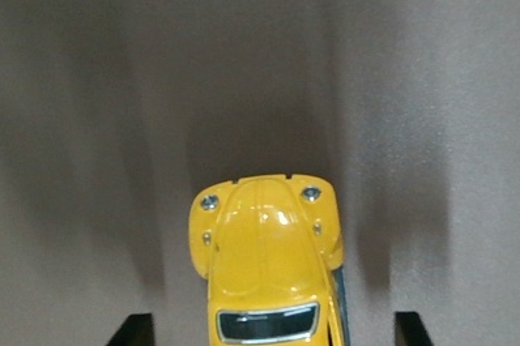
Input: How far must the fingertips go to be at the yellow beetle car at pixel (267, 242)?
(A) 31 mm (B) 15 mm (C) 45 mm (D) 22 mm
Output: (C)
